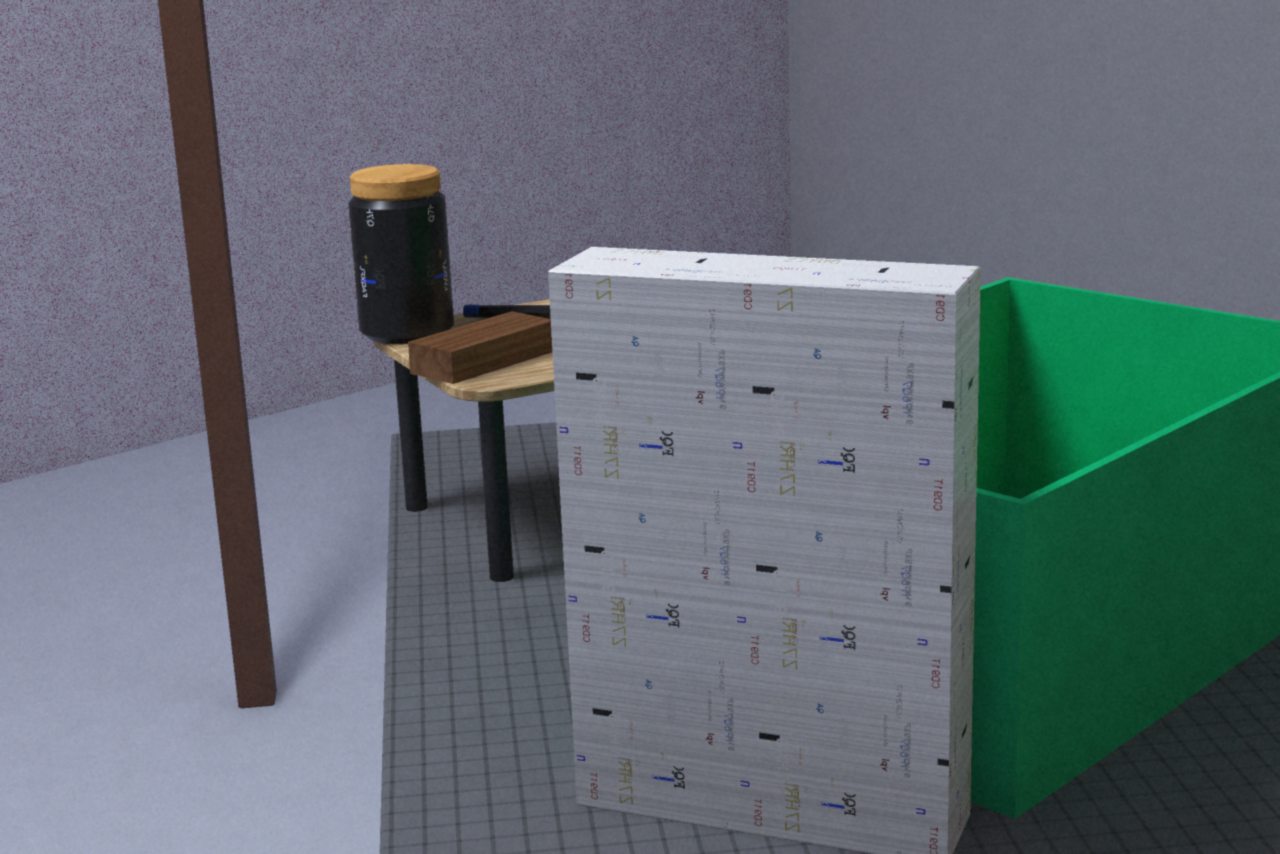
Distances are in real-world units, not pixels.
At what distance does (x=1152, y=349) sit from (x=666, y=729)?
497 mm

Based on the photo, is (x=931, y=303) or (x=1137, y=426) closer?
(x=931, y=303)

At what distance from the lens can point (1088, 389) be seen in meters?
1.303

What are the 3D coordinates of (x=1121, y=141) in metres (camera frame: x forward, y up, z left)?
(4.241, 0.643, -1.085)

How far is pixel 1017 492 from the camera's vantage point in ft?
4.484

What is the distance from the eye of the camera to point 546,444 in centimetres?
155.3

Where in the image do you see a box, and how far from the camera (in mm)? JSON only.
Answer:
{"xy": [770, 541], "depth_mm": 895}

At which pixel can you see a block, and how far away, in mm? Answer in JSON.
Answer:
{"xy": [480, 347], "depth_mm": 1251}

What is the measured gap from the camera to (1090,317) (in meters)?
1.287

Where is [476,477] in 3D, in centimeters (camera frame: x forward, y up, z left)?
(148.1, -4.0, 12.9)

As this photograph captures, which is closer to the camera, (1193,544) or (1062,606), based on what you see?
(1062,606)

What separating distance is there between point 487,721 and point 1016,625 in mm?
322

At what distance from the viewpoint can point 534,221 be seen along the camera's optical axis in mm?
4532

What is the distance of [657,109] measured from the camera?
15.459 ft

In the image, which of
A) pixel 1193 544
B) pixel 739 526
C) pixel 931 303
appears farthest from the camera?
pixel 1193 544

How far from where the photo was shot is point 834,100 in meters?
4.882

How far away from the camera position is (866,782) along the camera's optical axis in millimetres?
916

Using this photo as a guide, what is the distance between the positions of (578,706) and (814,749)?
12.6cm

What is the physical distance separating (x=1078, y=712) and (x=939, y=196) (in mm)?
3809
